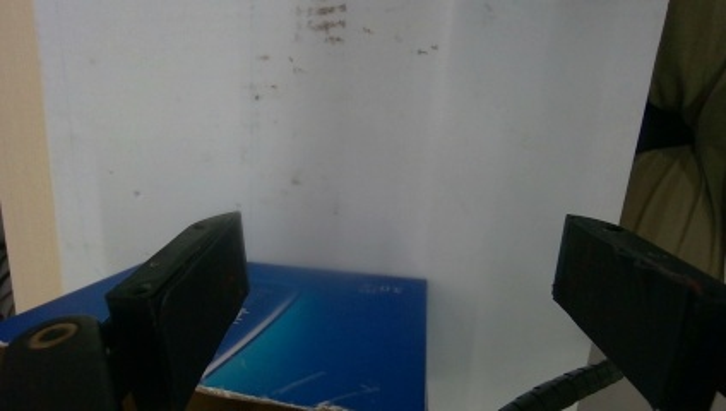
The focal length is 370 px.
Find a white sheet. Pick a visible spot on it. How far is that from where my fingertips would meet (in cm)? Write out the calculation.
Where the fingertips would meet: pixel (395, 230), depth ≈ 11.4 cm
White sheet: pixel (386, 154), depth ≈ 29.8 cm
Ahead = object depth - fingertip depth = 29.8 - 11.4 = 18.4 cm
Right of the fingertips ≈ 0.9 cm
Down from the fingertips ≈ -4.8 cm
Distance = sqrt(ahead^2 + right^2 + down^2) = sqrt(18.4^2 + 0.9^2 + (-4.8)^2) = 19.0 cm
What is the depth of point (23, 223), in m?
0.376
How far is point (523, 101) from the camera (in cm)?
27.5
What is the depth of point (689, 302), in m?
0.060
